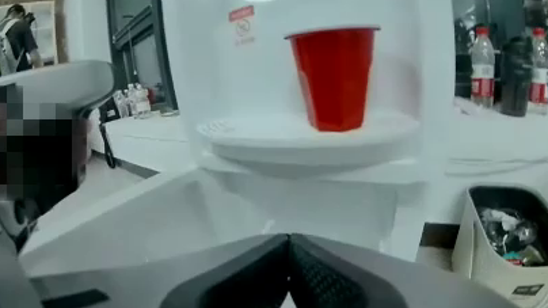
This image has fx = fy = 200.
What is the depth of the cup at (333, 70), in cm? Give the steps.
Actual size ≈ 7.4 cm
Edge pixels: (331, 28), (338, 131)
Apparent size = sqrt((338 - 331)^2 + (131 - 28)^2) = 103 px
Distance from the camera = focal length * actual size / apparent size = 200 * 7.4 / 103 = 14.4 cm
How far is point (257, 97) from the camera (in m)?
0.230
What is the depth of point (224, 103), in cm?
24.6
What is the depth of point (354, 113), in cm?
15.1
